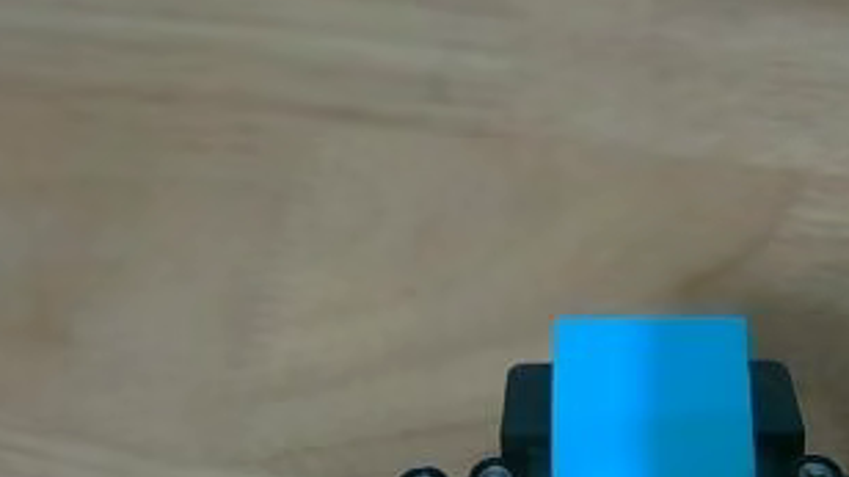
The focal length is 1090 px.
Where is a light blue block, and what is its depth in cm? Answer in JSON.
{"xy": [651, 395], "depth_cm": 15.7}
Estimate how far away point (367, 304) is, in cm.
22.4
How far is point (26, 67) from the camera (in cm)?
26.1
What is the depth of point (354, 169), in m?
0.238
